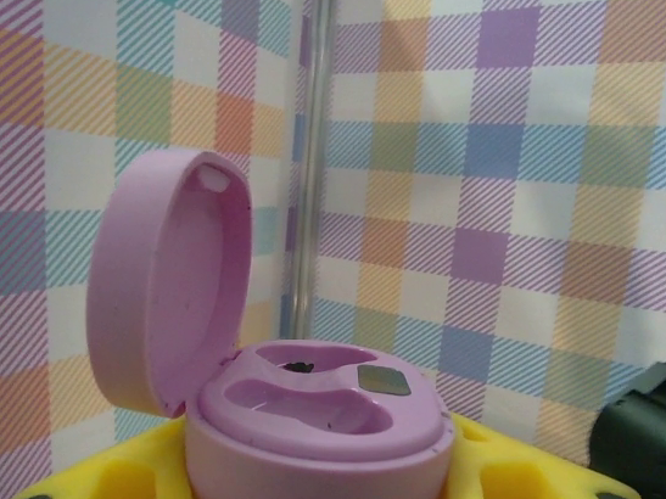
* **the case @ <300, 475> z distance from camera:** 5.7 cm
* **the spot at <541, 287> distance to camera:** 78.4 cm
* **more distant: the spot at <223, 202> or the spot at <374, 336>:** The spot at <374, 336>
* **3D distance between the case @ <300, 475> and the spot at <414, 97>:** 86.6 cm
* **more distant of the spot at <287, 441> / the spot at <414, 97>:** The spot at <414, 97>
